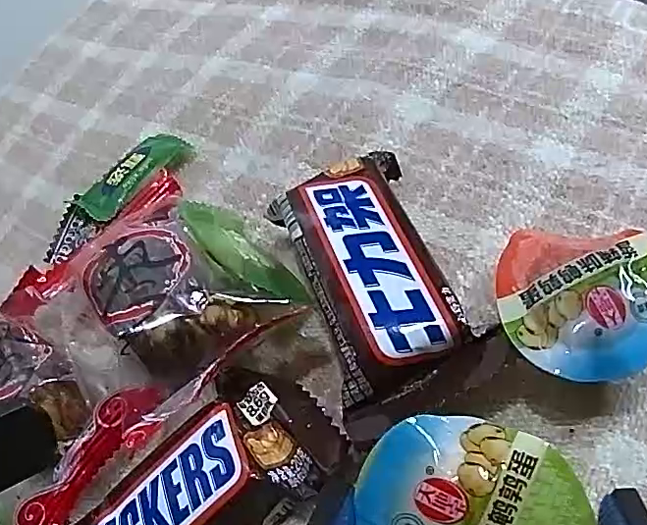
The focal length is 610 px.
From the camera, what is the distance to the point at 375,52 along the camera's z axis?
0.680 ft

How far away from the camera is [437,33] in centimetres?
20.4

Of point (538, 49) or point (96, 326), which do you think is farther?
point (538, 49)

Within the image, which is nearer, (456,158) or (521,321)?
(521,321)

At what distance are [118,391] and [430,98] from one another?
0.126 m

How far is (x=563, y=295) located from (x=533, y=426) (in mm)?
30

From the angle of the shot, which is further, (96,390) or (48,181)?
(48,181)

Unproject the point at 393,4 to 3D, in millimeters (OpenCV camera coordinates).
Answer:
(22, -102, 222)

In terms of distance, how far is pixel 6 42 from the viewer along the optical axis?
309 millimetres

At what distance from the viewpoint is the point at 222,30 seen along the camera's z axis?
9.88 inches

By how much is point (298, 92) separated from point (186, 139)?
4.4 cm

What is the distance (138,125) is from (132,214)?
0.212ft

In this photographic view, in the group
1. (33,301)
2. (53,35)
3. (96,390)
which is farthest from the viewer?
(53,35)

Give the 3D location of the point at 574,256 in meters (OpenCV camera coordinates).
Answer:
(0.054, -0.002, 0.124)

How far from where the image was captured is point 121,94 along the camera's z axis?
24.9cm

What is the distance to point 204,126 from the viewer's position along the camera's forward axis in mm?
215

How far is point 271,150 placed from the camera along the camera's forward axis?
0.195 m

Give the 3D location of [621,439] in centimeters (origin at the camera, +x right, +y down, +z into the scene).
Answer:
(6.3, 3.7, 11.4)

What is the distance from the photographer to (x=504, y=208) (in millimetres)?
156

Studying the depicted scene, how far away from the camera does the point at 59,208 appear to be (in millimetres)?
220

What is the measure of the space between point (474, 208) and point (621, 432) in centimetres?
7.1

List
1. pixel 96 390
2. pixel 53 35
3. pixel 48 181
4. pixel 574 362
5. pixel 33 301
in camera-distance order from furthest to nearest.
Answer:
pixel 53 35 > pixel 48 181 > pixel 33 301 > pixel 96 390 > pixel 574 362

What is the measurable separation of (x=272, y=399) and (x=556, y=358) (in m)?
0.063
